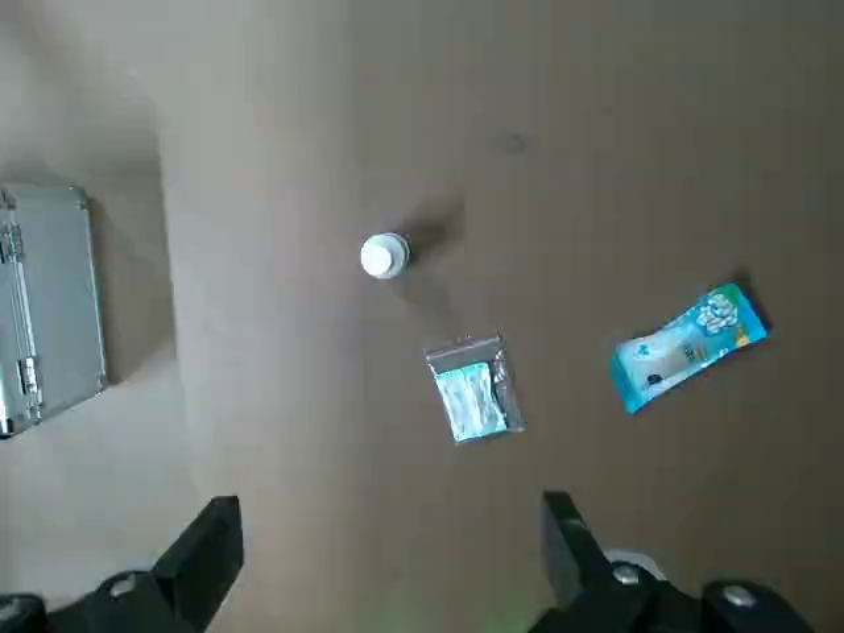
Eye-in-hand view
how far ahead of the gripper tips is the small white bottle along its axis
1: 17 centimeters 2: 36 centimeters
2
left or right of the jaws: the small white bottle
1: left 2: right
1
